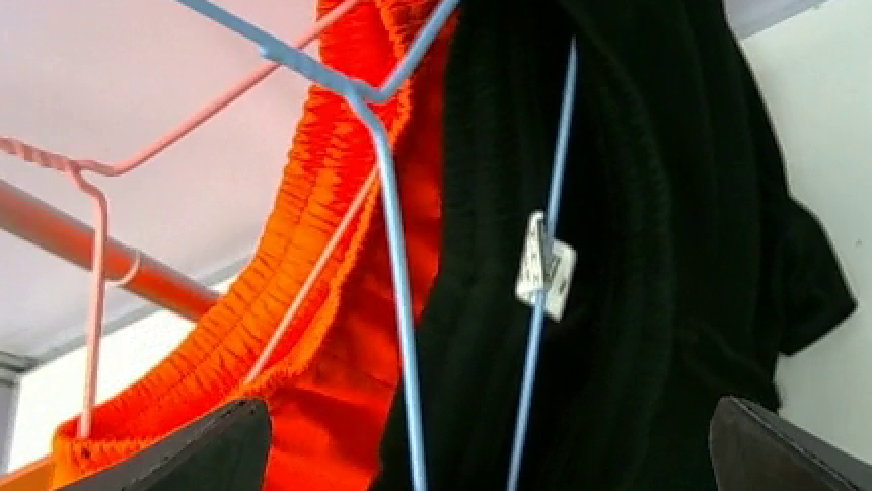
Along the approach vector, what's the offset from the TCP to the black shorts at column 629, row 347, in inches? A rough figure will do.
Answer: About 5in, forward only.
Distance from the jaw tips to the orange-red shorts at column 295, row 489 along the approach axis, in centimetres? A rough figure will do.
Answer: Still 12cm.
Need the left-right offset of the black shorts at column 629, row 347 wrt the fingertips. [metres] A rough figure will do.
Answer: Should be 0.06m right.
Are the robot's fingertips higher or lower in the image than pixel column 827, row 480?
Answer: The robot's fingertips are higher in the image.
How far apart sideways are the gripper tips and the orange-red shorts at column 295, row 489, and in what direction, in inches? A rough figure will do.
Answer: It's 4in left.
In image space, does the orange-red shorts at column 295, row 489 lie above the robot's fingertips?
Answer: No.
